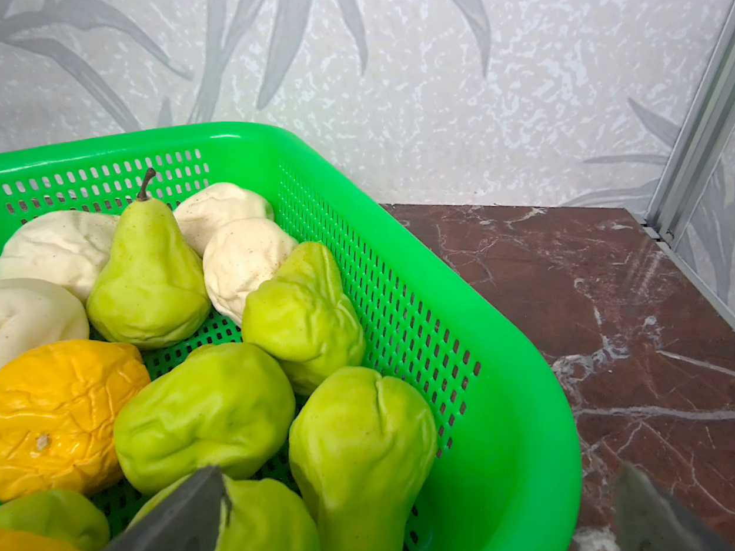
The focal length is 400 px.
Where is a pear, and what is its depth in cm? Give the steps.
Location: (358, 454)
Opposite edges: (290, 467), (411, 507)
Span in pixels = √((411 − 290)² + (507 − 467)²) = 127 px
Physical span ≈ 5.0 cm
Distance from the camera = focal length × physical span / span in pixels = 400 × 5.0 / 127 = 15.7 cm
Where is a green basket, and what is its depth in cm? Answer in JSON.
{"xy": [522, 392], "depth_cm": 14.2}
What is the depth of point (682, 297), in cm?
35.3
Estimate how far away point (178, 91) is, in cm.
41.3
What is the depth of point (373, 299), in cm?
22.2
